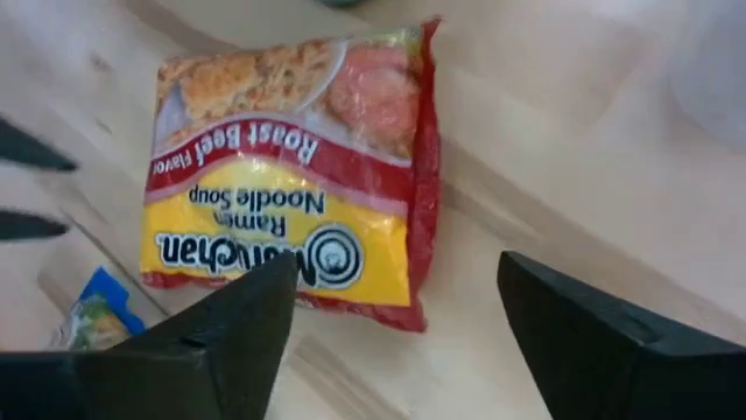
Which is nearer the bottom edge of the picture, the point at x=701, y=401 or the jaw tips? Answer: The point at x=701, y=401 is nearer the bottom of the picture than the jaw tips.
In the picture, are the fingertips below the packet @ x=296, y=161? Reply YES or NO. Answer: YES.
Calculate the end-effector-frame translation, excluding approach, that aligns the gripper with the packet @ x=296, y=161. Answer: To line the gripper up with the packet @ x=296, y=161, it should move 3.9 centimeters left and 2.1 centimeters up.
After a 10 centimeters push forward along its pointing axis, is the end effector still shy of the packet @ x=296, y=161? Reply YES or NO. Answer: NO.
